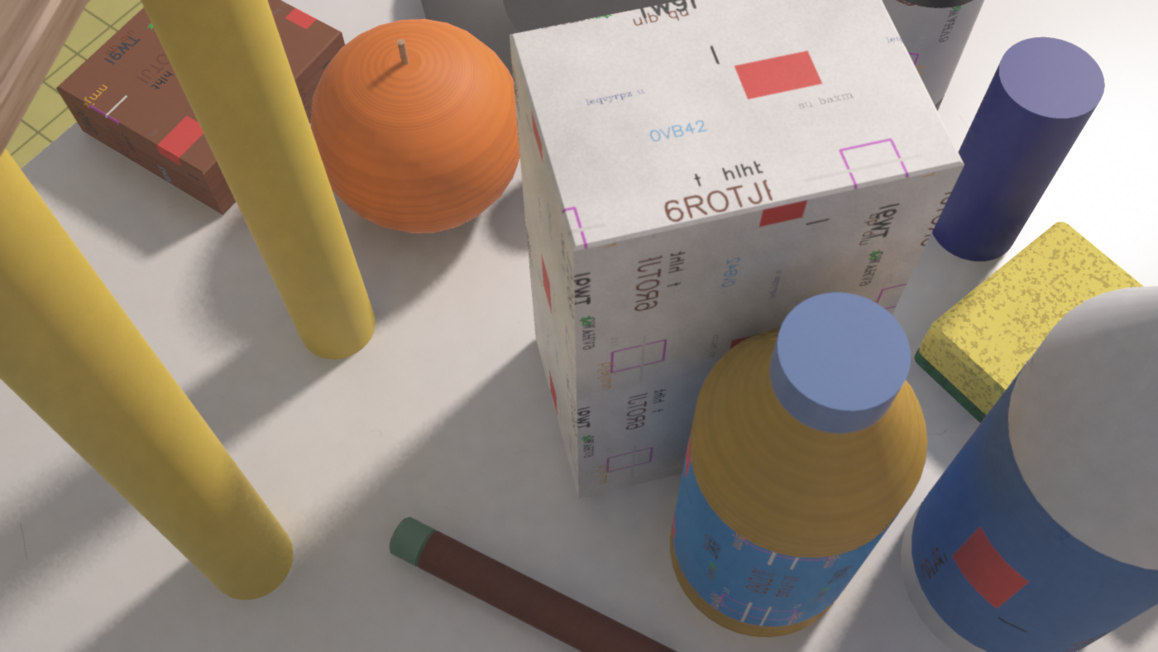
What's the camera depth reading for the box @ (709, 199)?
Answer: Approximately 26.4 centimeters
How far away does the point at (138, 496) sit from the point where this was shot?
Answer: Approximately 29.9 centimeters
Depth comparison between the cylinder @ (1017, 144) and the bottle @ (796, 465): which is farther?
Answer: The cylinder
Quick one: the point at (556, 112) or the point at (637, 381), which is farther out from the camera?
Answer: The point at (637, 381)
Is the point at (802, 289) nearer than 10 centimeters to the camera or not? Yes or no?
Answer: No
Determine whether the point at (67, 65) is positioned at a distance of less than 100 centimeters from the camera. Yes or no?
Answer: No
